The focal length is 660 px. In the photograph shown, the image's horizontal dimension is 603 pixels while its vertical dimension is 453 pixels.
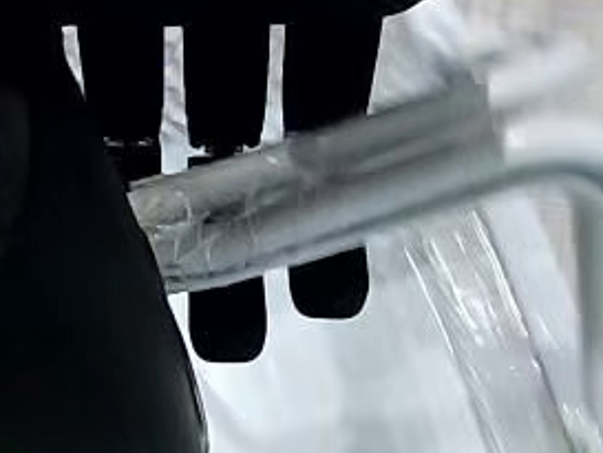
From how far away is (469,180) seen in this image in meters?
0.099

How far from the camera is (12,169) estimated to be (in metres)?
0.052

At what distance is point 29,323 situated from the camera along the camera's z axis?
5.9cm

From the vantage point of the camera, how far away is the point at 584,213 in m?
0.197

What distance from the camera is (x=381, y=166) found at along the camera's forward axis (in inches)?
3.98

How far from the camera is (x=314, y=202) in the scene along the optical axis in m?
0.100

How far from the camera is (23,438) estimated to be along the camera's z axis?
6.5cm

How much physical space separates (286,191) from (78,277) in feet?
0.147

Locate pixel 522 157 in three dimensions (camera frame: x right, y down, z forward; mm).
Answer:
(28, -9, 94)

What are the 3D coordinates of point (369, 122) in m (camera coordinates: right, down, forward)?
(0.010, -0.016, 0.104)

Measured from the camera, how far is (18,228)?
0.177 feet

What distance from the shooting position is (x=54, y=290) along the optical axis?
0.193 ft

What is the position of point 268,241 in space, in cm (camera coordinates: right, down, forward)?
(-0.5, 0.2, 10.1)
